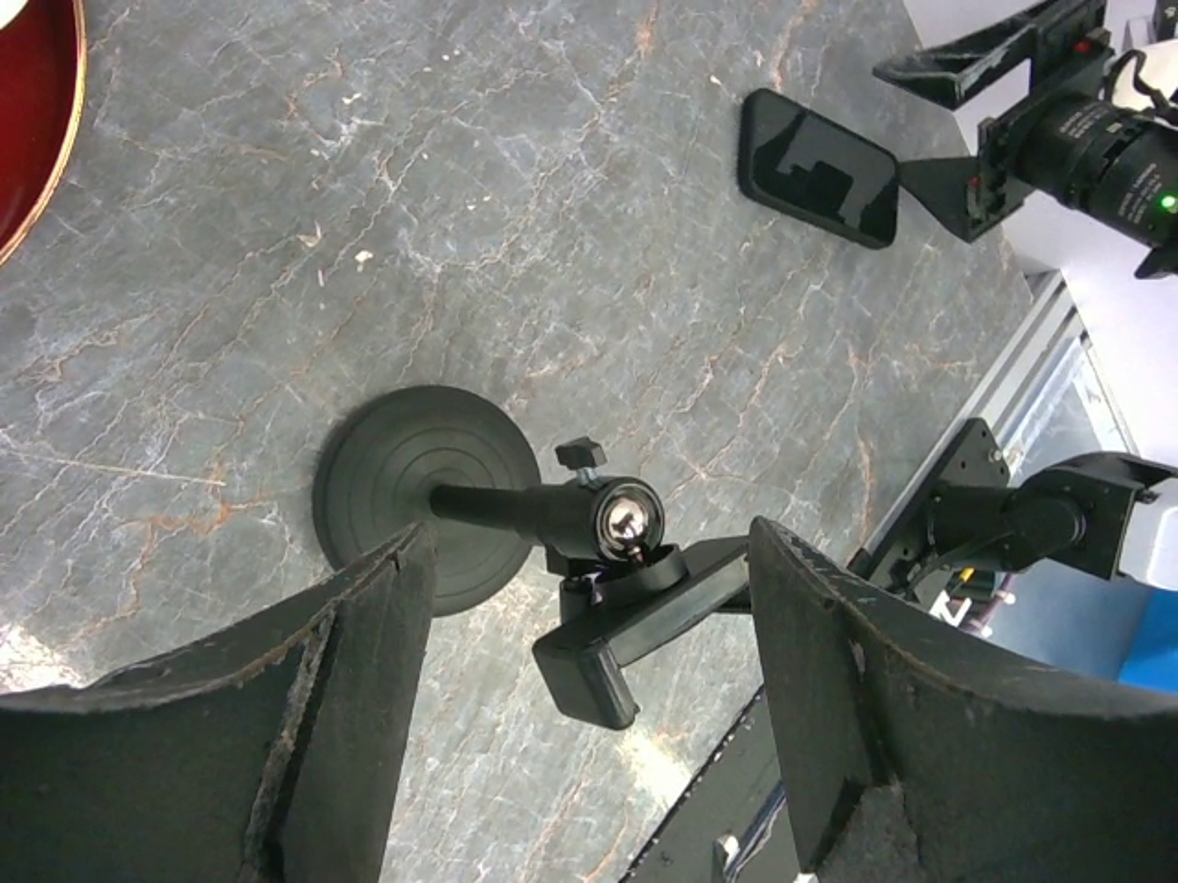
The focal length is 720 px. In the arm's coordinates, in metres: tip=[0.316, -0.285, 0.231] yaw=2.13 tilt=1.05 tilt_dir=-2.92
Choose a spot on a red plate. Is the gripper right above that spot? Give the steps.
Red plate: pixel (43, 41)
Spot straight below the gripper: (362, 518)
Offset right in the picture ≈ -0.126 m
Offset up in the picture ≈ 0.181 m
Picture right, in the arm's axes = (cos(yaw), sin(yaw)) = (cos(2.13), sin(2.13)) = (-0.531, 0.848)
Picture up, in the arm's axes = (-sin(yaw), cos(yaw)) = (-0.848, -0.531)
Move = offset right · picture right + offset up · picture up = -0.126 · (-0.531, 0.848) + 0.181 · (-0.848, -0.531) = (-0.087, -0.203) m
Goal = tip + move = (0.316, -0.285) + (-0.087, -0.203) = (0.229, -0.488) m
Distance to move = √((-0.087)² + (-0.203)²) = 0.221 m
Lined up (within 0.02 m)? 0.221 ≥ 0.02, so no
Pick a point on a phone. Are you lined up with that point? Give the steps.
Phone: pixel (803, 166)
Spot straight below the gripper: (362, 518)
Offset right in the picture ≈ 0.288 m
Offset up in the picture ≈ 0.238 m
Picture right, in the arm's axes = (cos(yaw), sin(yaw)) = (cos(2.13), sin(2.13)) = (-0.531, 0.848)
Picture up, in the arm's axes = (-sin(yaw), cos(yaw)) = (-0.848, -0.531)
Move = offset right · picture right + offset up · picture up = 0.288 · (-0.531, 0.848) + 0.238 · (-0.848, -0.531) = (-0.355, 0.118) m
Goal = tip + move = (0.316, -0.285) + (-0.355, 0.118) = (-0.039, -0.167) m
Distance to move = √((-0.355)² + 0.118²) = 0.374 m
Lined up (within 0.02 m)? 0.374 ≥ 0.02, so no
